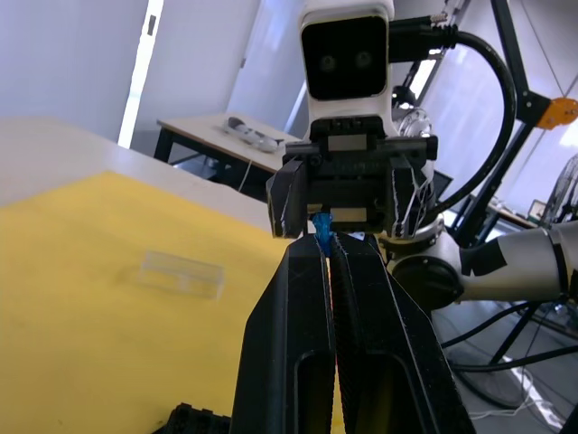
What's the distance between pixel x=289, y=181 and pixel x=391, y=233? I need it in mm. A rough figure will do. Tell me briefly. About 52 mm apart.
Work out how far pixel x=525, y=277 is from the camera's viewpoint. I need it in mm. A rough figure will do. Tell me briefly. Approximately 348 mm.
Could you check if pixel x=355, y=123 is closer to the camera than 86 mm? no
